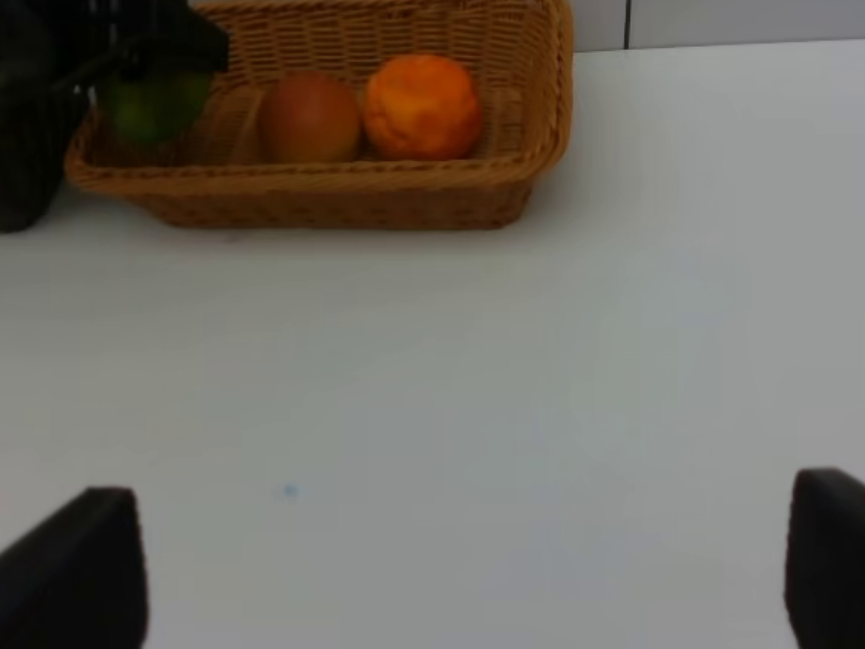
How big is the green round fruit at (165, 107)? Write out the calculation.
Real size ~ 5.9 cm
Endpoints: (103, 114), (205, 103)
Size in the image = sqrt((205 - 103)**2 + (114 - 103)**2) = 103 px
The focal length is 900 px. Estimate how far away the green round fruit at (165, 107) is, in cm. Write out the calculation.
Distance from the camera = focal length * real size / size in the image = 900 * 5.9 / 103 = 51.6 cm
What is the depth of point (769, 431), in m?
0.435
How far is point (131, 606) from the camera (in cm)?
11.5
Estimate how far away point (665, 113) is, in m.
0.614
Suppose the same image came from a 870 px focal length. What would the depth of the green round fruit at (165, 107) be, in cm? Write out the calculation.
Distance from the camera = focal length * real size / size in the image = 870 * 5.9 / 103 = 49.8 cm
